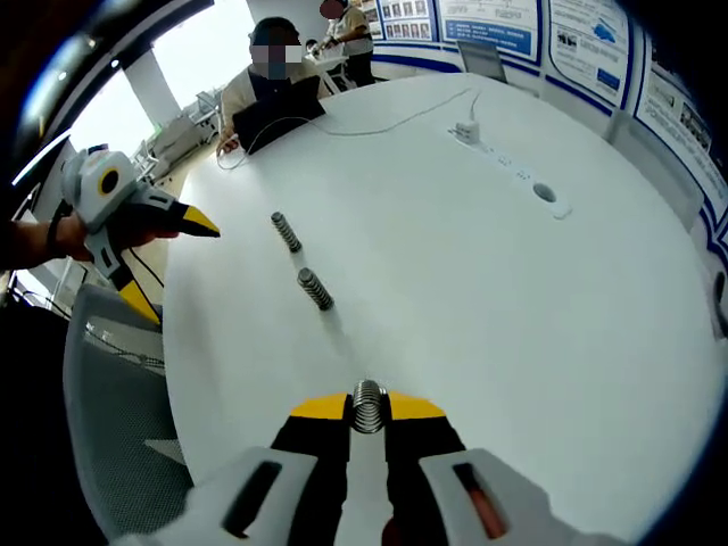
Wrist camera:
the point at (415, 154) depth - 339 millimeters
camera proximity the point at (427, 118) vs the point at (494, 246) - the point at (494, 246)
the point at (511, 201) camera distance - 264 millimeters
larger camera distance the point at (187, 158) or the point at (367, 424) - the point at (187, 158)
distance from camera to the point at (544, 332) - 181 millimeters
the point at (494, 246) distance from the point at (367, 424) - 224 millimeters
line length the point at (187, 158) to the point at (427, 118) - 4494 millimeters
